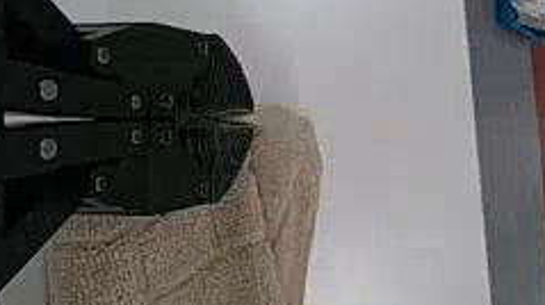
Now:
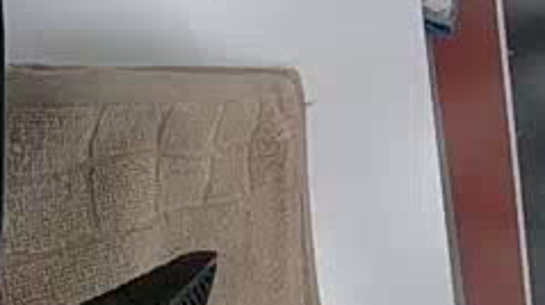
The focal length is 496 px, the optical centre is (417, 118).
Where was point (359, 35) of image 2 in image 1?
[377, 29]
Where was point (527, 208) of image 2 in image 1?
out of view
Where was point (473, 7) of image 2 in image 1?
out of view
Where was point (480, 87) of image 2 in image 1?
out of view
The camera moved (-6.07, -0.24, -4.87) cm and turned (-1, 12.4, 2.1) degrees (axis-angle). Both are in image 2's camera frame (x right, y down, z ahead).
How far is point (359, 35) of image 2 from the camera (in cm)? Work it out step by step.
In image 1: (377, 29)
Lens distortion: small
Without the rotation = (377, 29) rotated by (1, -12.4, -2.1) degrees = (261, 20)
Shift in x = 261 - 359 = -98 px
Pixels from centre = 261 - 417 = -156 px
Depth = (focal length * move right - pixels from centre * move ahead) / shift = (496 * (-6.07) - (-156) * (-4.87)) / (-98) = (-3010.72 - 759.72) / (-98) = -3770.44 / (-98) = 38.5 cm
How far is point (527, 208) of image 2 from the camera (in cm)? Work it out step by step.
In image 1: out of view, so can't triangulate
Depth ≈ 332.2 cm
